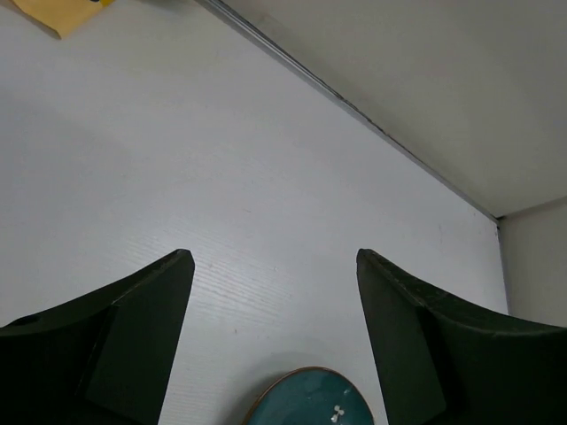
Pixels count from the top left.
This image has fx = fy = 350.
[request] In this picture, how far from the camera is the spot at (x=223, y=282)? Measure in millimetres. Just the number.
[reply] 392
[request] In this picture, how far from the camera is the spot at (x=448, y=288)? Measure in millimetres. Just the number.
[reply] 670
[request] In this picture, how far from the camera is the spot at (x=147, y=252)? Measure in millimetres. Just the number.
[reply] 351
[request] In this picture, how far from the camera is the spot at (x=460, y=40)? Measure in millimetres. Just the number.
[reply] 525
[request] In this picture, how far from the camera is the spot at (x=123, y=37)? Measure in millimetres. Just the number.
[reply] 405
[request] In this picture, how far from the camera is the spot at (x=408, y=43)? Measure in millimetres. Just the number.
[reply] 543
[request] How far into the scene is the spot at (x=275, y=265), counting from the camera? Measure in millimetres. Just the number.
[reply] 441
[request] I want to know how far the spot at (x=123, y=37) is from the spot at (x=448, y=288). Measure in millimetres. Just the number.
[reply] 671
